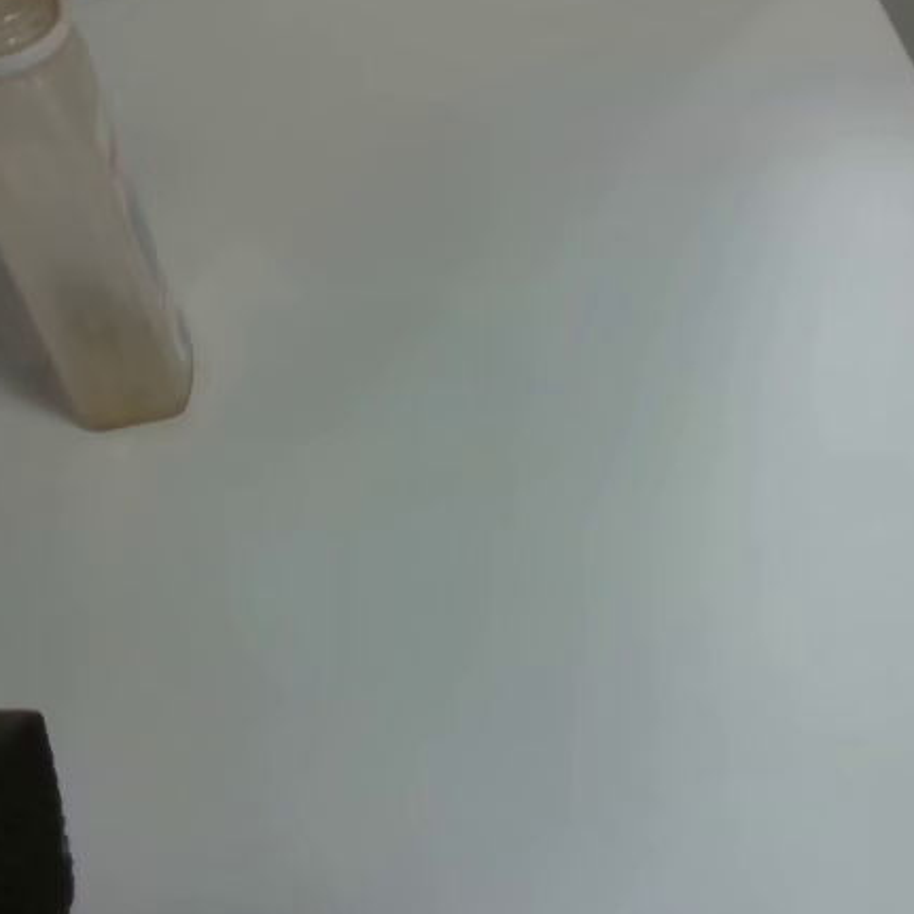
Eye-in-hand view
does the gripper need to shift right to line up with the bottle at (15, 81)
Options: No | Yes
No
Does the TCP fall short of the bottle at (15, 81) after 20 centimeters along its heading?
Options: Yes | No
Yes
